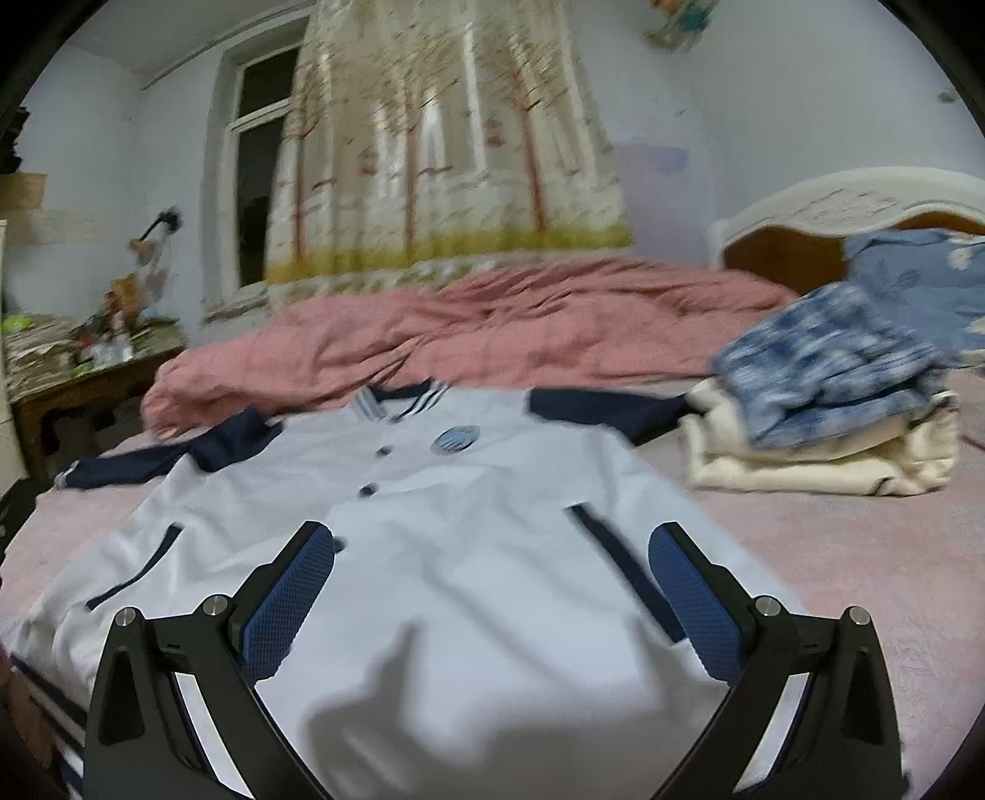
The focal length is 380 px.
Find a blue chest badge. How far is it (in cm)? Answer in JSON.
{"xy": [456, 440], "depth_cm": 48.3}
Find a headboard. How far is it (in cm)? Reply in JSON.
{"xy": [788, 237], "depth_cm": 83.0}
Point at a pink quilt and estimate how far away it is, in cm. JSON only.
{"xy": [583, 320], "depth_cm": 69.0}
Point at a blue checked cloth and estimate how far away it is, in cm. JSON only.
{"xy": [795, 390], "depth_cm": 23.4}
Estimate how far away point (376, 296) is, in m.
0.92
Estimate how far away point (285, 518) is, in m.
0.31
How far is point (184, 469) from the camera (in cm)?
36.8
